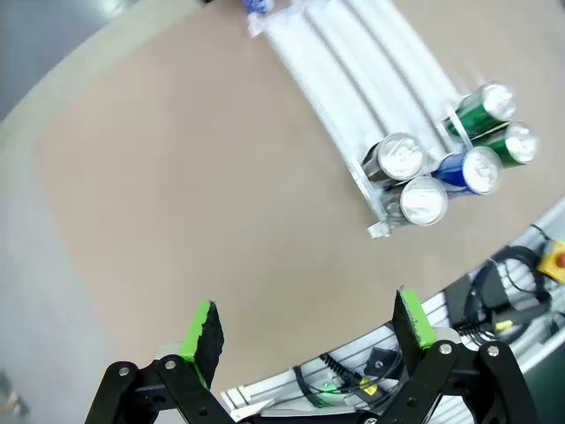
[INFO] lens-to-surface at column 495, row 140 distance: 32.3cm.
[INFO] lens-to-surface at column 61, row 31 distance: 110.6cm.
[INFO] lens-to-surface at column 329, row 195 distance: 45.3cm.
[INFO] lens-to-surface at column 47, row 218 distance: 48.2cm.
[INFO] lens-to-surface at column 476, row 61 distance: 42.9cm.
